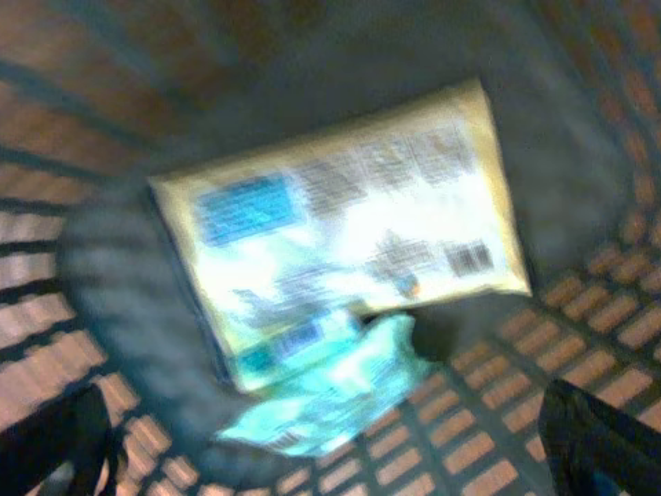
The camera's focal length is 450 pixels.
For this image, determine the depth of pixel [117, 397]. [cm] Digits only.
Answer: 29.6
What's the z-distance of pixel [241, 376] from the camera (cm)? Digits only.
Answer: 31.0
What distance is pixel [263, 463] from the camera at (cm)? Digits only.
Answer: 31.4
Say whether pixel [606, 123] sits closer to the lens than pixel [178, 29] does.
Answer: no
